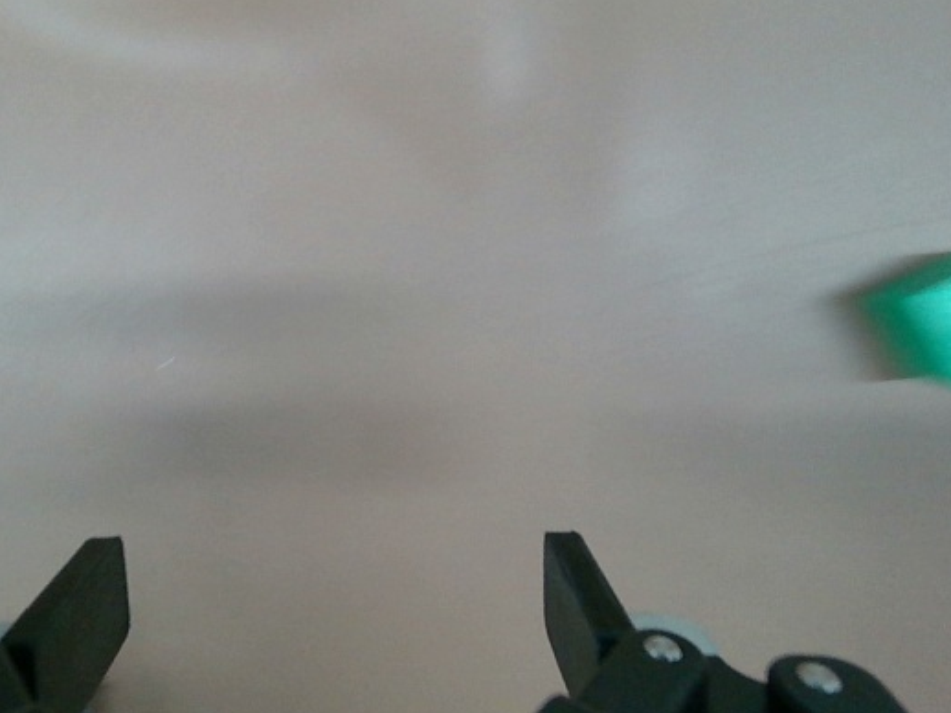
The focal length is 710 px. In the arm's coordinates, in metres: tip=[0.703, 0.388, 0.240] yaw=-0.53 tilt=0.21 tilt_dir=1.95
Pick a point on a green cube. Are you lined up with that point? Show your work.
Green cube: at (915, 309)
Going straight down, the gripper lands at: (432, 396)
Offset right in the image ≈ 0.227 m
Offset up in the image ≈ 0.047 m
Image right, in the arm's axes = (cos(yaw), sin(yaw)) = (cos(-0.53), sin(-0.53)) = (0.863, -0.506)
Image up, in the arm's axes = (-sin(yaw), cos(yaw)) = (0.506, 0.863)
Move = offset right × image right + offset up × image up = 0.227 × (0.863, -0.506) + 0.047 × (0.506, 0.863) = (0.220, -0.074) m
New position = tip + move = (0.703, 0.388) + (0.220, -0.074) = (0.923, 0.314) m
Length of the move = √(0.220² + (-0.074)²) = 0.232 m
Lined up (within 0.02 m)? 0.232 ≥ 0.02, so no
